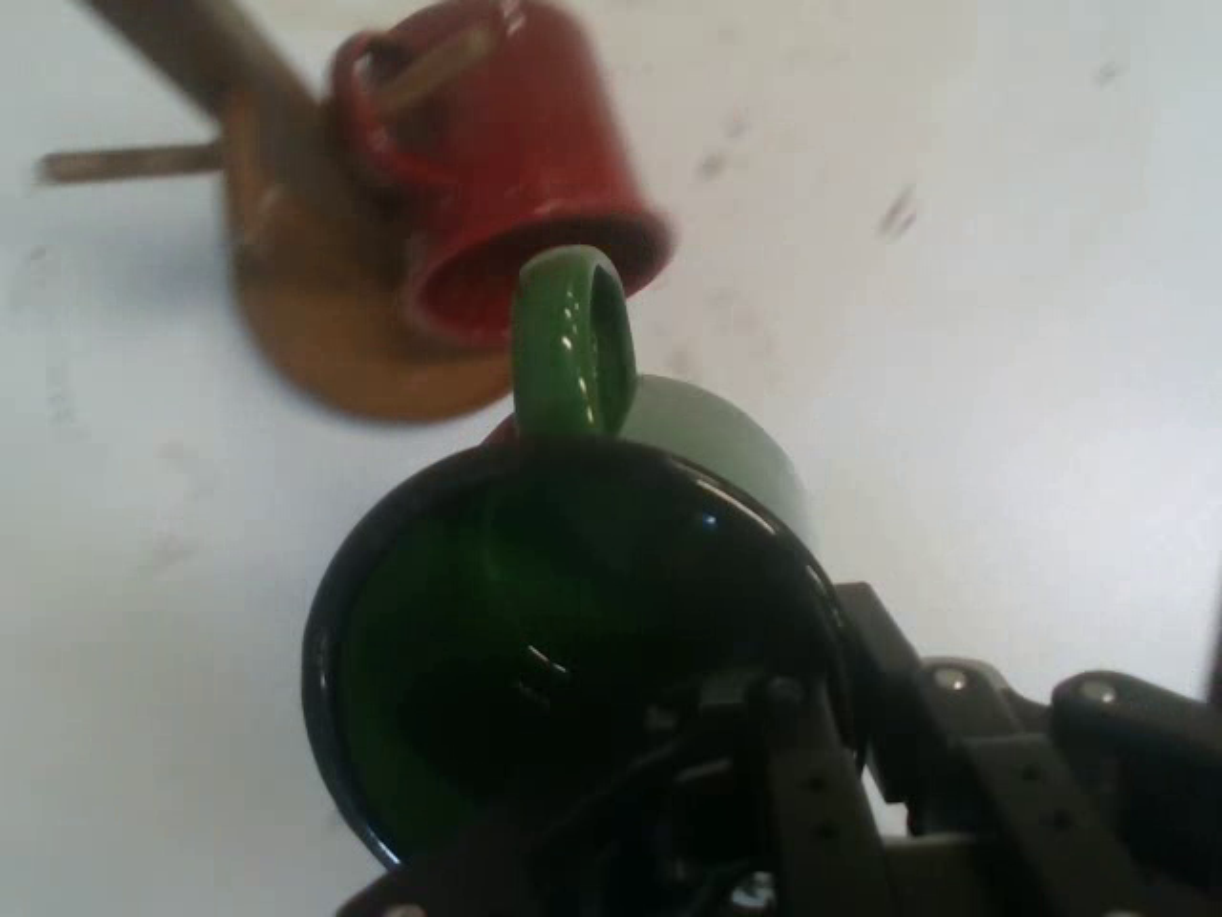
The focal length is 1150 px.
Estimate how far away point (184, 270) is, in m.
0.497
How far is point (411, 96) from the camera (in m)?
0.339
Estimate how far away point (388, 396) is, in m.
0.472
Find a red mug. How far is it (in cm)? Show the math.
Position in the image: (510, 167)
Opposite edges: (405, 200), (614, 114)
Size in the image = sqrt((614 - 405)^2 + (200 - 114)^2) = 226 px
Physical size: about 7.6 cm
Depth = focal length * physical size / size in the image = 1150 * 7.6 / 226 = 38.7 cm
